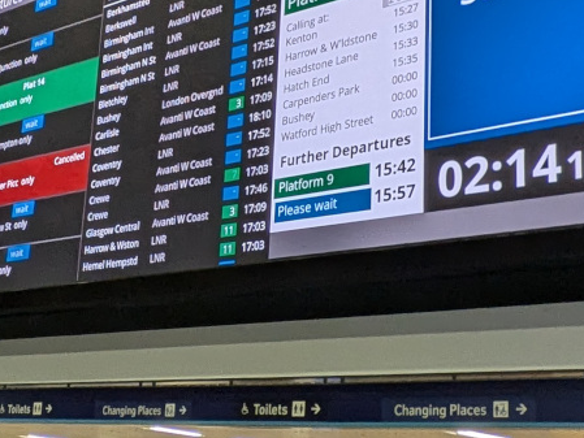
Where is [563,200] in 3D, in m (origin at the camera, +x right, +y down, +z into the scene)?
(0.95, -0.07, 3.86)

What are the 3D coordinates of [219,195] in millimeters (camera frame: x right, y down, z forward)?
(-332, -107, 4889)

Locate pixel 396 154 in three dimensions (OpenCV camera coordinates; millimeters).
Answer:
(412, -261, 4328)

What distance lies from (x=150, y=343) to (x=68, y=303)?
53 centimetres

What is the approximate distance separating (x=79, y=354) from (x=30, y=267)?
0.99 metres

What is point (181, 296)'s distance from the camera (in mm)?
5024

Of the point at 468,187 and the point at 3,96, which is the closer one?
the point at 468,187

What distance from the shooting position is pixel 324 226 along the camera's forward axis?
175 inches

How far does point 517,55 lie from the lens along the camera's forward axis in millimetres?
4156

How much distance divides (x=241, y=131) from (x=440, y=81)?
1014 millimetres

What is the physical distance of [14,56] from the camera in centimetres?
610

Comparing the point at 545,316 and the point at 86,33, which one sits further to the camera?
the point at 86,33

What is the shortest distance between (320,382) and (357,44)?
2530 mm

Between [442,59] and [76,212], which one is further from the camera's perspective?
[76,212]

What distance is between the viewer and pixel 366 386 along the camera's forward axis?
6.42 meters

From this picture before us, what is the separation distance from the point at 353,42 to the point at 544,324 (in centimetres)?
141

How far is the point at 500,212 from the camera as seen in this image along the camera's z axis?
401 cm

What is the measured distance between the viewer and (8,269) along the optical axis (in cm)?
561

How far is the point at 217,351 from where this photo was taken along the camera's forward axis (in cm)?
561

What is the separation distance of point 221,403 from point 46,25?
8.71 ft

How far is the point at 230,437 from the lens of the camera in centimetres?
1471
